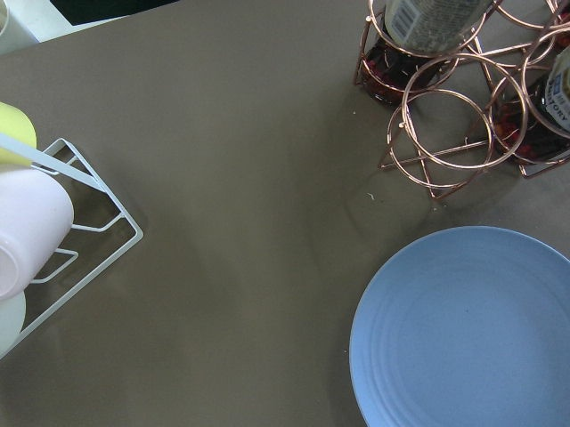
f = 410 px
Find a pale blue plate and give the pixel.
(471,330)
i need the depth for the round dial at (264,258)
I can't answer that: there isn't a round dial in the photo.
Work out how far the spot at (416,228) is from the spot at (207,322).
Somewhere around 0.220 m.
